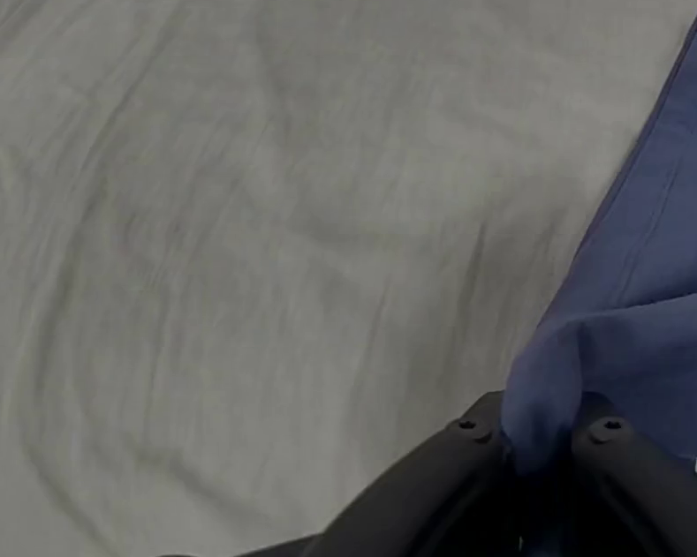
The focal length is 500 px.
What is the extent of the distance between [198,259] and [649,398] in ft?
0.666

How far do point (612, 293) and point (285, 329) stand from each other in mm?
134

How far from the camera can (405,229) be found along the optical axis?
0.730 feet

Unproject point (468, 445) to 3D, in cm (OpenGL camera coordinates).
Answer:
(2.0, -3.2, -9.1)

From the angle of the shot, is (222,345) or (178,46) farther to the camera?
(178,46)

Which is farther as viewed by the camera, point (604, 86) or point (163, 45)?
point (163, 45)

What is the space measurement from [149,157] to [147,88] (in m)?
0.066

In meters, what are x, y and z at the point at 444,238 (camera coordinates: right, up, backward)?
(0.042, 0.017, -0.216)

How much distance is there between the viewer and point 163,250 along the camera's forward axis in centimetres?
24.6

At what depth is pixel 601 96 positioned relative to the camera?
232 millimetres

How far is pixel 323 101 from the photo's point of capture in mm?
270

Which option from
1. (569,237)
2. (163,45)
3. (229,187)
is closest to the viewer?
(569,237)

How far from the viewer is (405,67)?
0.270m

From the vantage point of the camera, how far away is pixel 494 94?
0.248 m

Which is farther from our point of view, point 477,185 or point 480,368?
point 477,185

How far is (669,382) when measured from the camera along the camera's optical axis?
16.0 centimetres

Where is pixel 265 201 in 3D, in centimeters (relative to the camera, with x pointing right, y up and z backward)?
(-4.1, 3.5, -24.6)

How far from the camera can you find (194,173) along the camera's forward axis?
26.5cm

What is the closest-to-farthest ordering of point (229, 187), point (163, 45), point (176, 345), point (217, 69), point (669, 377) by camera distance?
point (669, 377)
point (176, 345)
point (229, 187)
point (217, 69)
point (163, 45)

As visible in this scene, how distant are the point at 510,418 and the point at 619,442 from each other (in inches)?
0.91

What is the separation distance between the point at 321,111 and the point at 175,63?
0.129 meters

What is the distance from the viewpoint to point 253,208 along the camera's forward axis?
245 mm

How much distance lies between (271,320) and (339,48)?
0.173m
